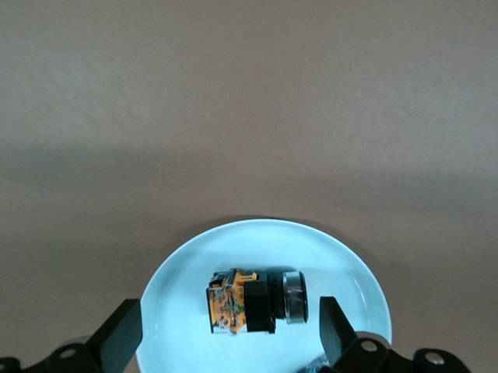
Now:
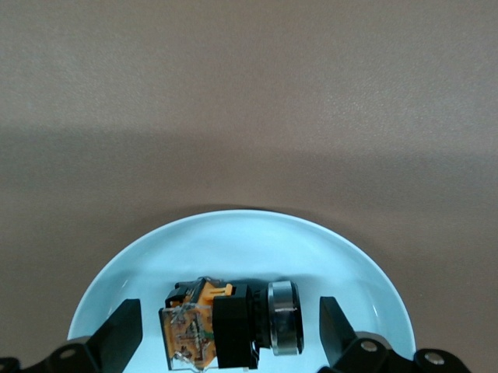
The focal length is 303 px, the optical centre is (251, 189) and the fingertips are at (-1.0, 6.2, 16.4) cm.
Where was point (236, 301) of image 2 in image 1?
[260, 284]
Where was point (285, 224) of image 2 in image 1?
[295, 230]
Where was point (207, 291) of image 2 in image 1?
[238, 278]
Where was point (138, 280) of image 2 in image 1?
[187, 270]
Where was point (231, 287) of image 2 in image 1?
[256, 275]
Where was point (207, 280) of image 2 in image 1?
[237, 270]
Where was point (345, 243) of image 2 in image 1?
[338, 244]
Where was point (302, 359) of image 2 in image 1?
[307, 328]
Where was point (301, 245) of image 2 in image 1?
[306, 245]
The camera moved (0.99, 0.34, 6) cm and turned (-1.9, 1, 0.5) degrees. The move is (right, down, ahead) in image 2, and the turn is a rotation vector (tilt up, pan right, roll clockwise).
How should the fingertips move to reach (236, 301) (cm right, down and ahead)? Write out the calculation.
In image 1: (260, 284)
Lens distortion: small
Corrected for the turn = (260, 284) rotated by (1.9, -1, -0.5) degrees = (255, 273)
Parallax in y = 273 - 301 = -28 px
Pixels from centre = 273 - 189 = 84 px
Depth = (focal length * move down - pixels from centre * move ahead) / parallax = (303 * 0.34 - 84 * 6) / (-28) = (103.02 - 504) / (-28) = -400.98 / (-28) = 14.3 cm
Right of the camera = (x - centre x) * depth / focal length = (236 - 251) * 14.3 / 303 = -0.7 cm
Down from the camera = (y - centre y) * depth / focal length = (301 - 189) * 14.3 / 303 = 5.3 cm
From the fingertips = (right, down, depth) - fingertips = (-0.7, 5.3, 14.3) - (-1.0, 6.2, 16.4) = (0.3, -0.9, -2.1) cm
Would closing now pinch that exact spot? maybe
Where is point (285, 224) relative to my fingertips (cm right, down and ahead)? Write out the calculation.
In image 1: (295, 230)
Lens distortion: small
Corrected for the turn = (295, 230) rotated by (1.9, -1, -0.5) degrees = (290, 219)
Parallax in x = 290 - 285 = 5 px, too small to triangulate
Estimated depth: about 15.4 cm
Right of the camera = (x - centre x) * depth / focal length = (285 - 251) * 15.4 / 303 = 1.7 cm
Down from the camera = (y - centre y) * depth / focal length = (224 - 189) * 15.4 / 303 = 1.8 cm
From the fingertips = (right, down, depth) - fingertips = (1.7, 1.8, 15.4) - (-1.0, 6.2, 16.4) = (2.7, -4.4, -1.0) cm
Would closing now pinch that exact spot? no
